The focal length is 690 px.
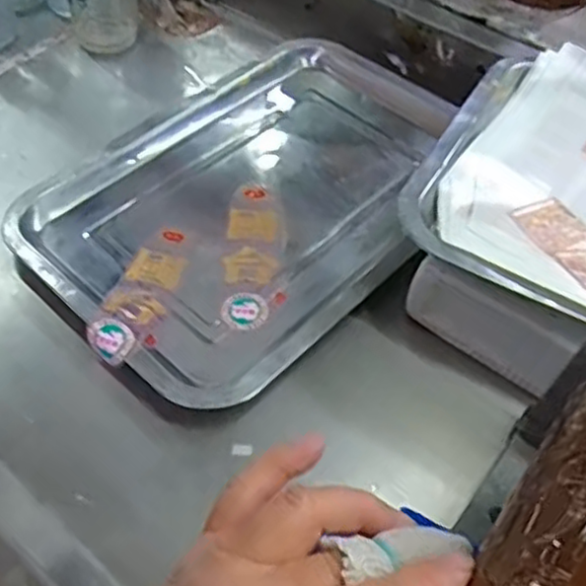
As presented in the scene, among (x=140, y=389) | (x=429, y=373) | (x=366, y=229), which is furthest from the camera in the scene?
(x=366, y=229)

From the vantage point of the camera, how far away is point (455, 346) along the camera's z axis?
402mm

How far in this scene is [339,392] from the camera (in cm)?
39.3

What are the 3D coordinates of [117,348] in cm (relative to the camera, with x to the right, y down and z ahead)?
(-9.4, 3.0, 36.3)

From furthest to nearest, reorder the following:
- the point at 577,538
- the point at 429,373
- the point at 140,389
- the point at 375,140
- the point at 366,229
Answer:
the point at 375,140 > the point at 366,229 > the point at 429,373 > the point at 140,389 > the point at 577,538

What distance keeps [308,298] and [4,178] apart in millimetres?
225

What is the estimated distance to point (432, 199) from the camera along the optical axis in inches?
15.20

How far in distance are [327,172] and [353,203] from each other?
36mm

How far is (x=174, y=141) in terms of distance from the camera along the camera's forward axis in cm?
47.8

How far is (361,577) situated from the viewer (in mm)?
222

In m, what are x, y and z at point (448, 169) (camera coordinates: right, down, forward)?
(0.087, -0.070, 0.398)

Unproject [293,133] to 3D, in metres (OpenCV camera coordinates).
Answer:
(0.000, -0.116, 0.503)

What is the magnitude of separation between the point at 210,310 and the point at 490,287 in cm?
15.5

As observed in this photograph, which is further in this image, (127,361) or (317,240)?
(317,240)

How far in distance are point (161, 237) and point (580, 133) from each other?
0.875 ft

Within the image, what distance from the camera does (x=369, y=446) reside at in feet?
1.279

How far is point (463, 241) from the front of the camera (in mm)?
373

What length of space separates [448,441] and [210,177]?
0.749 feet

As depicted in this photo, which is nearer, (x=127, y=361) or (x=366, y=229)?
(x=127, y=361)

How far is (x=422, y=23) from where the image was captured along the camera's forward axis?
20.77 inches

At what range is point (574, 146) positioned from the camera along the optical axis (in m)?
0.433

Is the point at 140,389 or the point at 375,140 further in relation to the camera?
the point at 375,140

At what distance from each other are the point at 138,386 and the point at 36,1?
0.381 m
